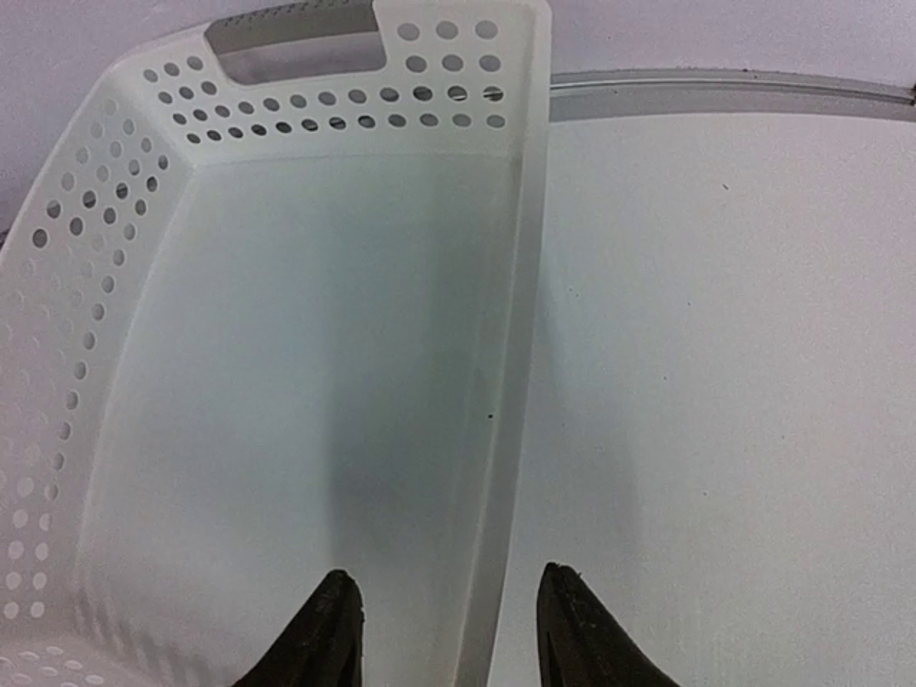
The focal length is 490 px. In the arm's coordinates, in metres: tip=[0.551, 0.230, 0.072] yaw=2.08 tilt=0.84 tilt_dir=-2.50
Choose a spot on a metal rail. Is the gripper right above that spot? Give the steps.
Metal rail: at (716, 93)
Where the gripper would land: (480, 565)
Offset right in the picture ≈ 0.145 m
Offset up in the picture ≈ 0.228 m
Picture right, in the arm's axes = (cos(yaw), sin(yaw)) = (cos(2.08), sin(2.08)) = (-0.487, 0.873)
Picture up, in the arm's axes = (-sin(yaw), cos(yaw)) = (-0.873, -0.487)
Move = offset right × picture right + offset up × picture up = 0.145 × (-0.487, 0.873) + 0.228 × (-0.873, -0.487) = (-0.270, 0.016) m
Target = tip + move = (0.551, 0.230) + (-0.270, 0.016) = (0.281, 0.246) m
Length of the move = √((-0.270)² + 0.016²) = 0.270 m
Lined up (within 0.02 m)? 0.270 ≥ 0.02, so no
